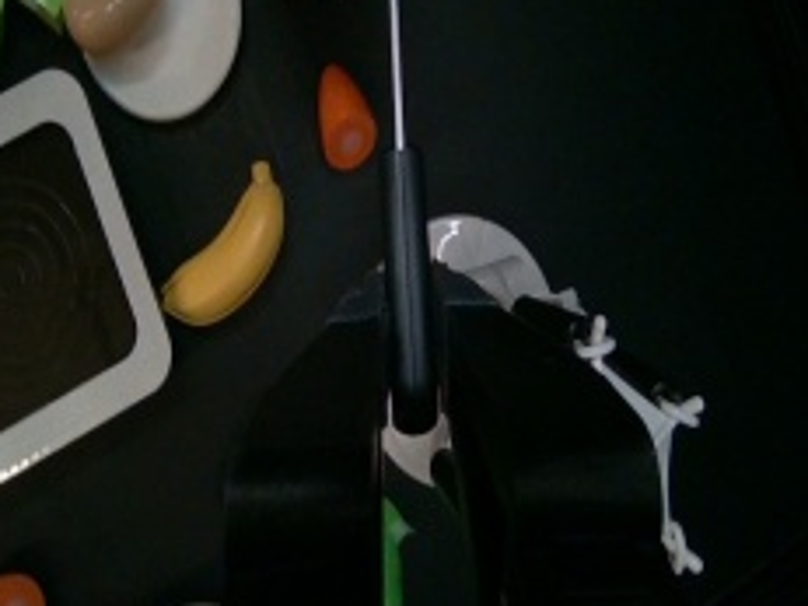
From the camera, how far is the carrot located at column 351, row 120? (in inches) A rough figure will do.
about 13 in
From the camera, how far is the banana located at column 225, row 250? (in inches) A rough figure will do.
about 13 in
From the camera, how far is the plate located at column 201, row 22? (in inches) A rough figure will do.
about 13 in
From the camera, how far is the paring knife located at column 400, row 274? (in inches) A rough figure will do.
about 5 in
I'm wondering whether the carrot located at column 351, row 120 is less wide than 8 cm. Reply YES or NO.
YES
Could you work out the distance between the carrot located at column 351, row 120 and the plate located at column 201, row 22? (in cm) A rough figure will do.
about 10 cm
